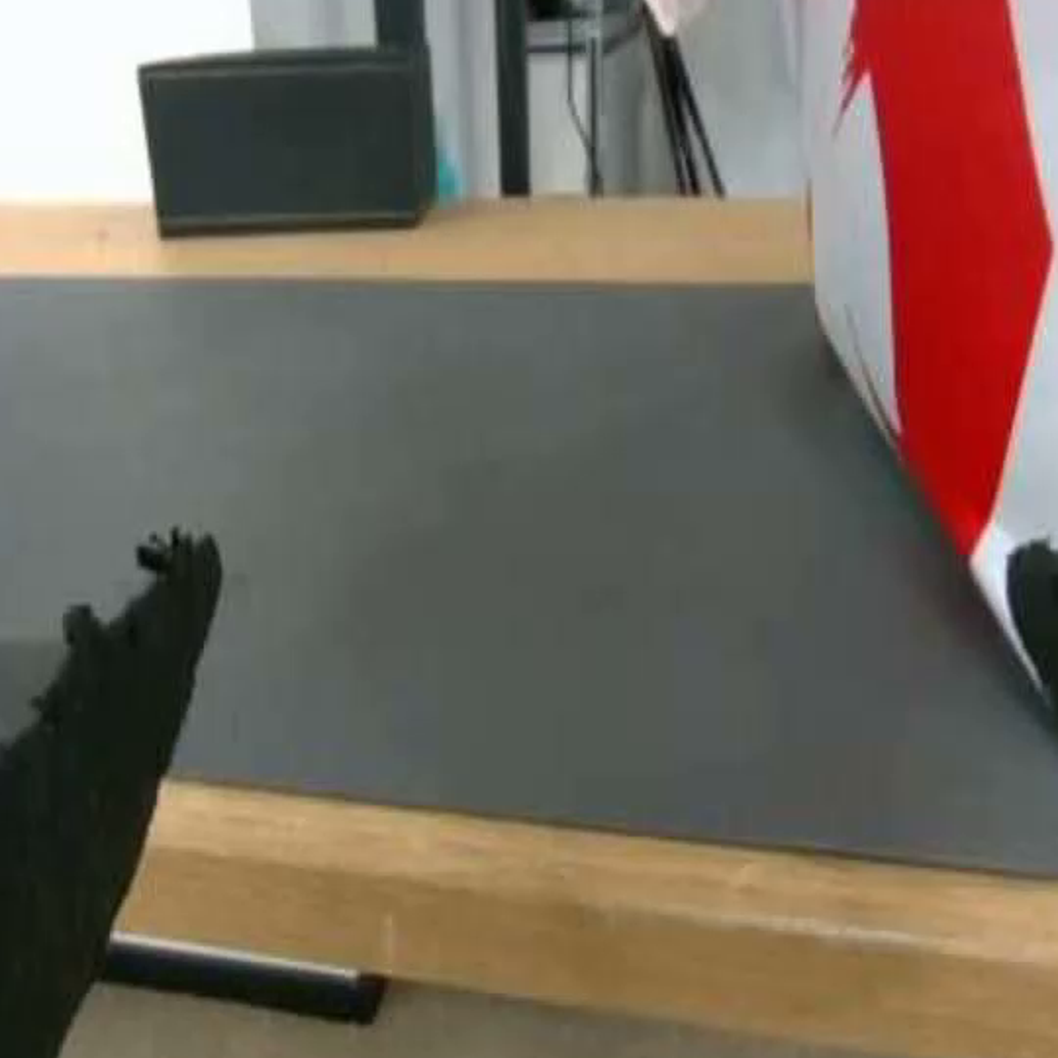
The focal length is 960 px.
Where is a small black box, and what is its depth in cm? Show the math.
Pixel: (269, 142)
Endpoints: (148, 147), (432, 134)
Apparent span = √((432 − 148)² + (147 − 134)²) = 284 px
True span ≈ 21.0 cm
Distance = focal length × true span / apparent span = 960 × 21.0 / 284 = 71.0 cm
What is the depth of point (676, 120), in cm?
262.7
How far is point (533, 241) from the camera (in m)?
0.662
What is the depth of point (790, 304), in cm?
51.0
